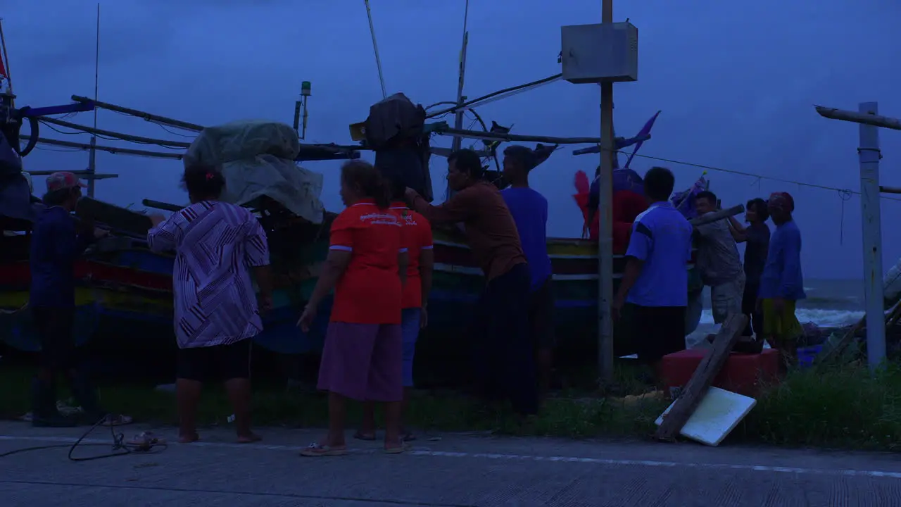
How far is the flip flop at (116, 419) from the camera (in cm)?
720.7
